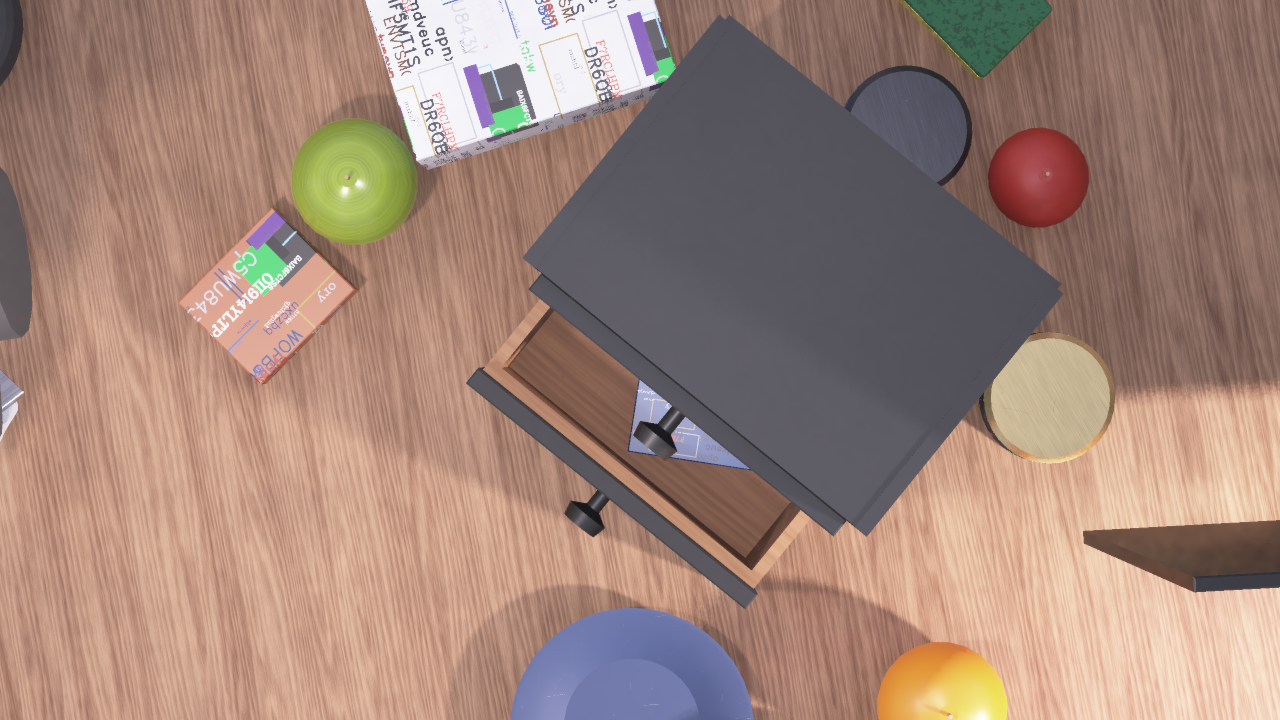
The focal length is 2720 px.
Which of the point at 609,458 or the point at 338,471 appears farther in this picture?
the point at 338,471

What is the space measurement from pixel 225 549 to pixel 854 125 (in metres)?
0.55

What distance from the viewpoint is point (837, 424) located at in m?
1.50

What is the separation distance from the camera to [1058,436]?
1.76 metres

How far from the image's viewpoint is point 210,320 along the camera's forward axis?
176.5 cm

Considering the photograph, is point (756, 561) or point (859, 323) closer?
point (859, 323)

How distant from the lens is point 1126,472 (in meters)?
1.79

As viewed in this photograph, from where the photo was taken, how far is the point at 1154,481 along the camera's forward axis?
179.3cm

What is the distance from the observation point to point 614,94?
170.1cm

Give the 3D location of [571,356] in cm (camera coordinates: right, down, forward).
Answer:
(-4.5, -0.2, 178.1)

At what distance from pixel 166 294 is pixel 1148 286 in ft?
2.12

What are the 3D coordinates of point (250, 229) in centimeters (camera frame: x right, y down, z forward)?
(-25.2, -8.5, 176.5)

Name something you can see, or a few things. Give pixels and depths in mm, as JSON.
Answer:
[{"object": "can", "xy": [1050, 399], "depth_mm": 1758}]

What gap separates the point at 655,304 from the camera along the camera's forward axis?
1504 millimetres

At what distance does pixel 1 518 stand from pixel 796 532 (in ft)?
1.74

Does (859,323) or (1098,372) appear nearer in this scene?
(859,323)

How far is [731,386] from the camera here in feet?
4.93

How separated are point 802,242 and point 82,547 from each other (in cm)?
57.3
